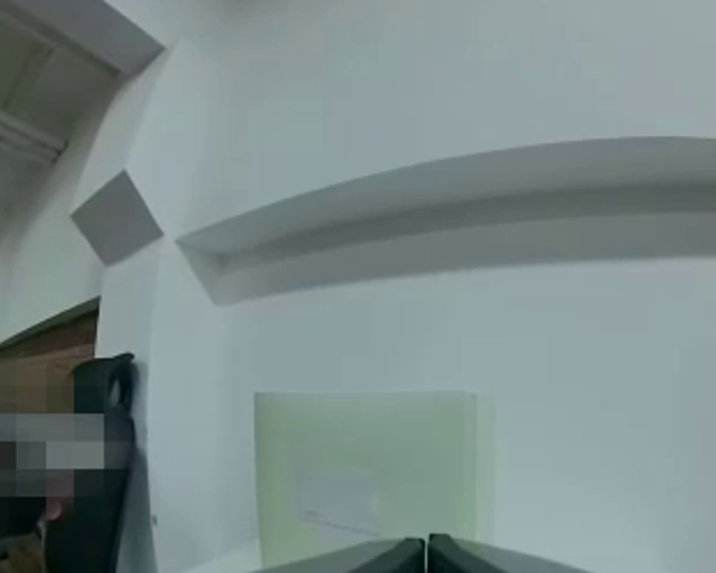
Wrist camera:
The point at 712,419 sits 38 cm from the camera.
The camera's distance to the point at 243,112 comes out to 97 cm.
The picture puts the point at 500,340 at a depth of 62 cm.
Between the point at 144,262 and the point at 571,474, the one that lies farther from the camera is the point at 144,262.
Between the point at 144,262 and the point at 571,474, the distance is 117 cm.
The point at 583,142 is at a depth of 50 cm.
